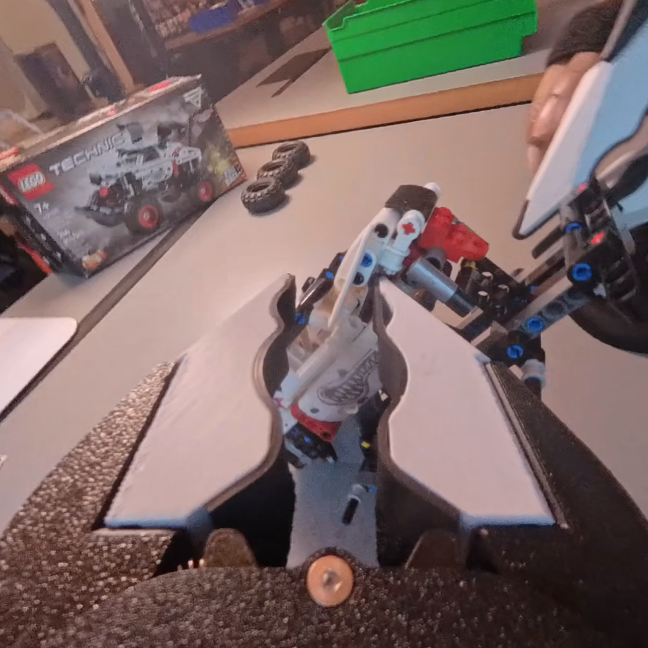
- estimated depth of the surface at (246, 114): 0.75 metres
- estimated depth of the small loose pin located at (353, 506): 0.21 metres
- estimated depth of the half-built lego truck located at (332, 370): 0.15 metres
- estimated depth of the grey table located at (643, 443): 0.20 metres
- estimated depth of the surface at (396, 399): 0.10 metres
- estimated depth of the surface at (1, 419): 0.37 metres
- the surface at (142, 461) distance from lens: 0.07 metres
